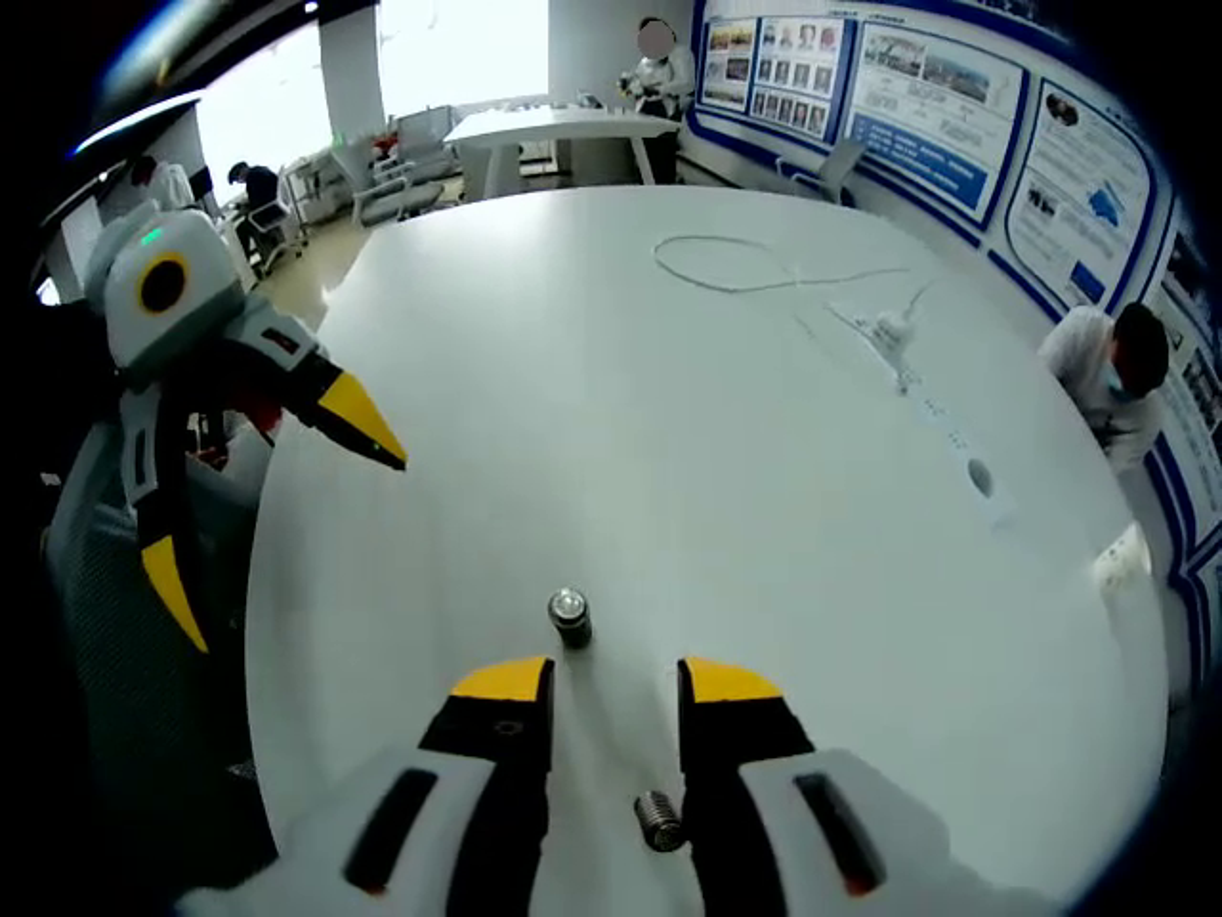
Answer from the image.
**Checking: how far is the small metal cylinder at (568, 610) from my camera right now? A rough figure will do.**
It's 143 millimeters away.

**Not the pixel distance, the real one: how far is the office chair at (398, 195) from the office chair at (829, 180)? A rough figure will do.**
That's roughly 2529 millimeters.

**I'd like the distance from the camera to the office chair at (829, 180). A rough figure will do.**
Depth: 1694 millimeters.

